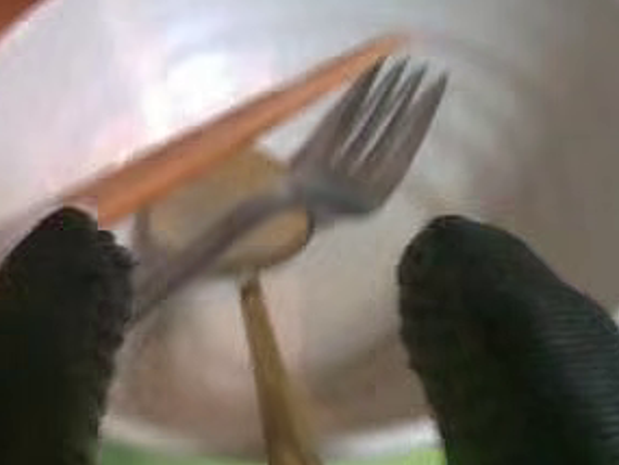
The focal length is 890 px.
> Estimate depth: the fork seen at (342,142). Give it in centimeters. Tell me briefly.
Around 22.7 centimetres.
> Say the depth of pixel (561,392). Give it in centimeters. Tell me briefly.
Maybe 7.2 centimetres.
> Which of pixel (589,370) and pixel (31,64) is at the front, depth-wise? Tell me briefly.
Should be pixel (589,370).
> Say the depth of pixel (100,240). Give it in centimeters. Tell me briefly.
I'd say 10.0 centimetres.
